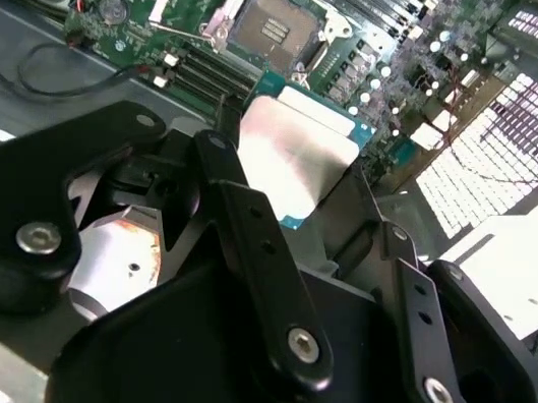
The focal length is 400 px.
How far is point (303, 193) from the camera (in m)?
0.156
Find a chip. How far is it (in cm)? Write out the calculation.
Position in the image: (274, 29)
Endpoints: (243, 10), (304, 48)
Span in the image = √((304 - 243)² + (48 - 10)²) = 72 px
Physical span ≈ 5.5 cm
Depth = focal length × physical span / span in the image = 400 × 5.5 / 72 = 30.6 cm
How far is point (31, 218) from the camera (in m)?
0.068
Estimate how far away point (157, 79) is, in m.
0.315
